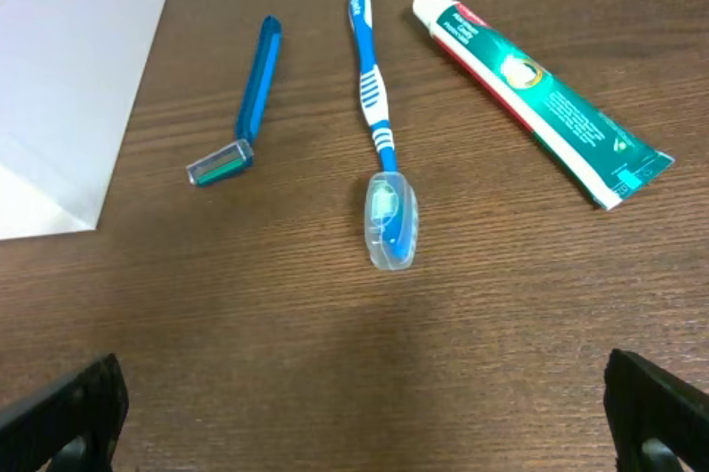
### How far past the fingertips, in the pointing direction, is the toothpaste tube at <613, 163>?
About 4.3 inches, forward only.

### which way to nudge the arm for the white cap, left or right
That's right.

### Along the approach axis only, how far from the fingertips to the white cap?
About 7.6 inches.

